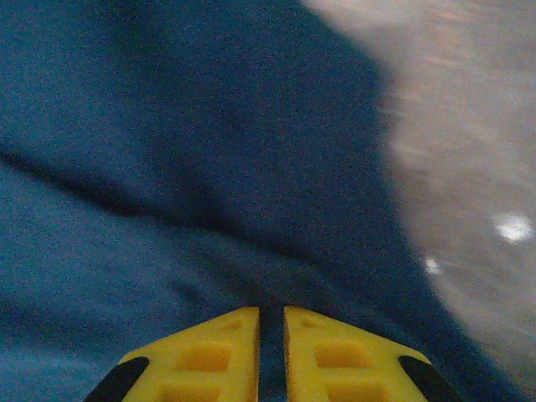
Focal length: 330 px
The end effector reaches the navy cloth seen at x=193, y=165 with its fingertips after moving 20 mm left, 44 mm up and 10 mm forward.
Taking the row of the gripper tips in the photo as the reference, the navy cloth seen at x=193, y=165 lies above it.
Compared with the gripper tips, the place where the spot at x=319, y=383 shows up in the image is lower.
